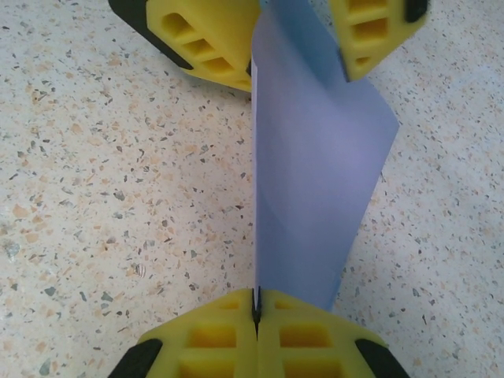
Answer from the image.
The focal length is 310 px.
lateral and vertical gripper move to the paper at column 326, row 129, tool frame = 3.3 cm to the right, then 3.4 cm up.
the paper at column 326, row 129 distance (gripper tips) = 9.0 cm.
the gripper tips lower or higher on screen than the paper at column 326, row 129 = Lower.
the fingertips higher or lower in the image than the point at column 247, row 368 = Higher.
